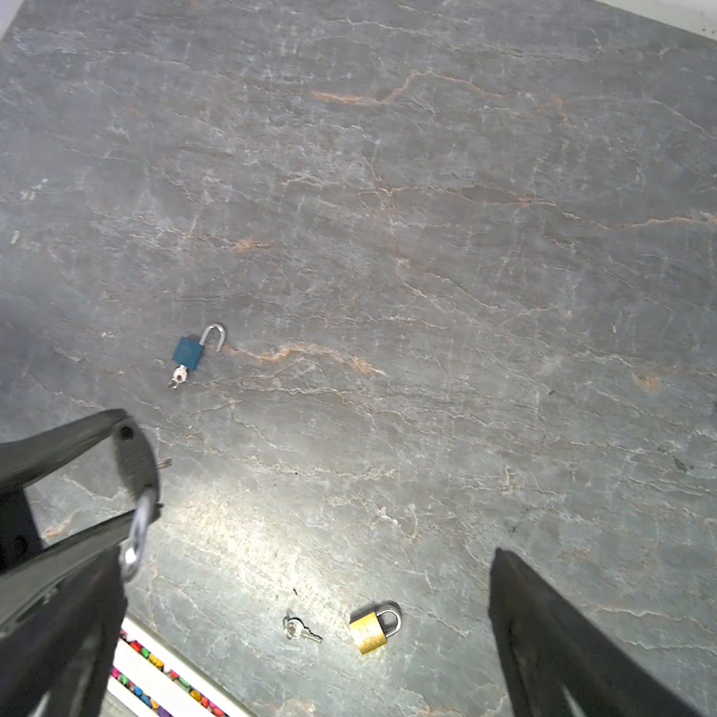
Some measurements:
Prompt: Which side of the shut brass padlock at [374, 629] are the jaws on in the picture, left or right?
Response: Left

Prompt: If the gripper has to get closer to the shut brass padlock at [374, 629], which way should it move vertically in the image, down or up?
Response: Down

Prompt: Is the small key at [299, 629] within 48 cm of the gripper fingertips along a straight line? (yes/no)
Response: Yes

